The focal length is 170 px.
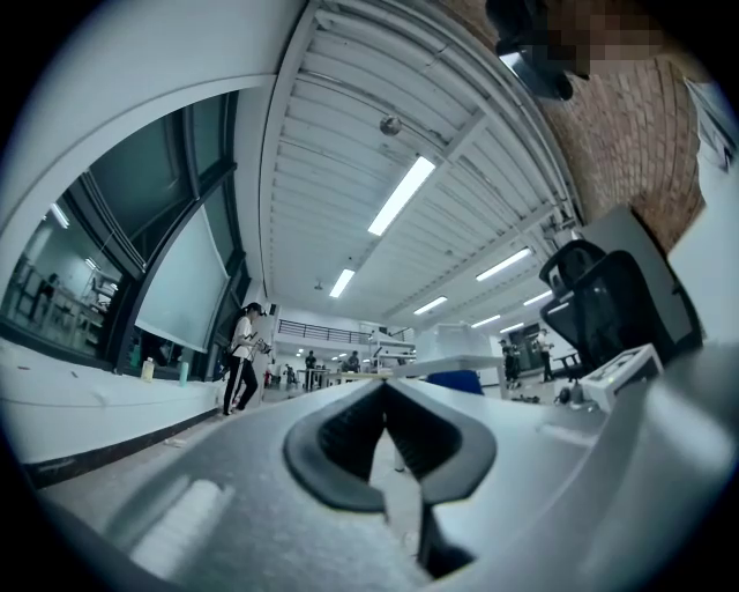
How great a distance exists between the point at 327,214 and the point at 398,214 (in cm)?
101.6

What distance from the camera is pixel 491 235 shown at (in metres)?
2.62

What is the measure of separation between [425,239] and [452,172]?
116.5 centimetres

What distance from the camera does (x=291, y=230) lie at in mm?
2543

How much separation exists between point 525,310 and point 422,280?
12.382ft

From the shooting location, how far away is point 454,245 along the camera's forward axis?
2.89 metres

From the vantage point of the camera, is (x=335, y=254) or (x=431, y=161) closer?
(x=431, y=161)

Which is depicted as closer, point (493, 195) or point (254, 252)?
point (493, 195)

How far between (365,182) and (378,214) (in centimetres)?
45.1

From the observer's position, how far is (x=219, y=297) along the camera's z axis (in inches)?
80.71

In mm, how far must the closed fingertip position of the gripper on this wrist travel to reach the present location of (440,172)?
2168

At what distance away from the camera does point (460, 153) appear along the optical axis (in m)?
1.41

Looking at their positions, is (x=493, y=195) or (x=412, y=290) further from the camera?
(x=412, y=290)

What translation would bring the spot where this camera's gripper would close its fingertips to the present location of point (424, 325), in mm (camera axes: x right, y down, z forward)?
(1458, 908, 5155)

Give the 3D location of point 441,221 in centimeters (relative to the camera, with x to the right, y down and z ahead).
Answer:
(97.6, -110.8, 244.0)

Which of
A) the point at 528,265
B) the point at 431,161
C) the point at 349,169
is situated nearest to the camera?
the point at 431,161

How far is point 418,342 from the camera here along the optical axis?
1394 millimetres

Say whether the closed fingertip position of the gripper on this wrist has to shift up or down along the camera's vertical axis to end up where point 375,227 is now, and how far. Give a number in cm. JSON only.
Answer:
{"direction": "up", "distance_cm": 91.6}

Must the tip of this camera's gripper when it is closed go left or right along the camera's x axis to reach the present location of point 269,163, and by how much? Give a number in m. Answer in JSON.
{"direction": "left", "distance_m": 1.230}

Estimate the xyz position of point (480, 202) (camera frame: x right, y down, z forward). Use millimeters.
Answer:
(1471, -1302, 2096)

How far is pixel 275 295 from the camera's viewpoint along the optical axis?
425.0cm

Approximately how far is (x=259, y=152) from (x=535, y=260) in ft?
16.90

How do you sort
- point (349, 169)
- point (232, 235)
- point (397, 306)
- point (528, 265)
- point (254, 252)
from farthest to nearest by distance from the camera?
point (397, 306), point (528, 265), point (254, 252), point (232, 235), point (349, 169)

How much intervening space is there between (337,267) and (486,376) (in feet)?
20.90

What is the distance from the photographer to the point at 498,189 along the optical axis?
1874mm

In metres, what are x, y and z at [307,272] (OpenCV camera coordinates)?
(-1.465, -0.471, 3.522)

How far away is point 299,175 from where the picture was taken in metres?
1.77
